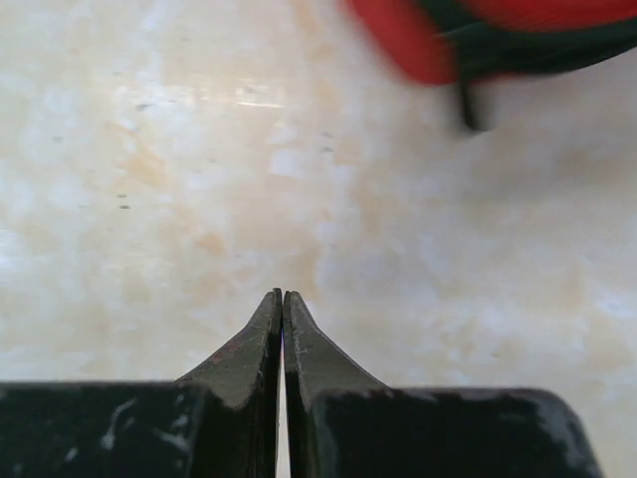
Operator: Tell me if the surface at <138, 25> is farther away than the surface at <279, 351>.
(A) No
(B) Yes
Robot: B
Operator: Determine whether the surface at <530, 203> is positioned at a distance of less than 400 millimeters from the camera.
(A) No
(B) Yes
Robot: B
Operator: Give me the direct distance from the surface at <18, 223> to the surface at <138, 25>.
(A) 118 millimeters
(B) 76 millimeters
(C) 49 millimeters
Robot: A
